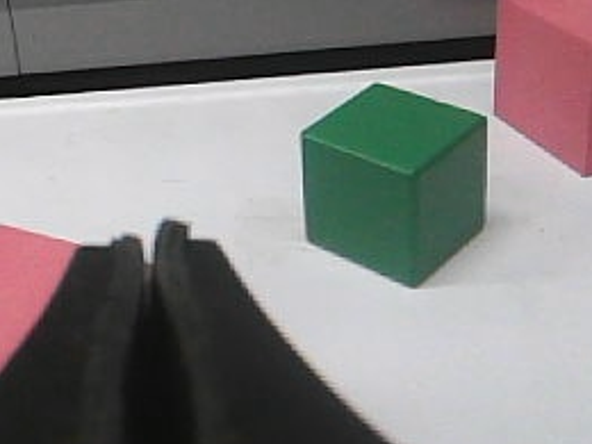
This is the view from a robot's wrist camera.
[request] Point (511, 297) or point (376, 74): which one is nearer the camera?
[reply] Of point (511, 297) and point (376, 74), the one in front from the camera's view is point (511, 297).
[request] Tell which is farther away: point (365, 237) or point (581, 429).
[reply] Of point (365, 237) and point (581, 429), the more remote from the camera is point (365, 237).
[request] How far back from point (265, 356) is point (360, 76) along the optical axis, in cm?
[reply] Measured from the camera, point (360, 76) sits behind point (265, 356) by 45.7 centimeters.
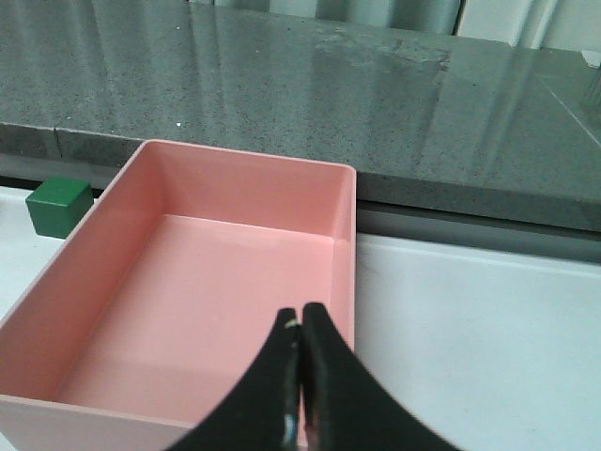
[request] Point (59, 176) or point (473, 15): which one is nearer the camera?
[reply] Of point (59, 176) and point (473, 15), the one in front from the camera's view is point (59, 176).
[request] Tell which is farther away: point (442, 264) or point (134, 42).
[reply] Of point (442, 264) and point (134, 42), the more remote from the camera is point (134, 42).
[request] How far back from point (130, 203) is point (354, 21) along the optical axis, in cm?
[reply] Measured from the camera, point (354, 21) sits behind point (130, 203) by 60.1 centimeters.
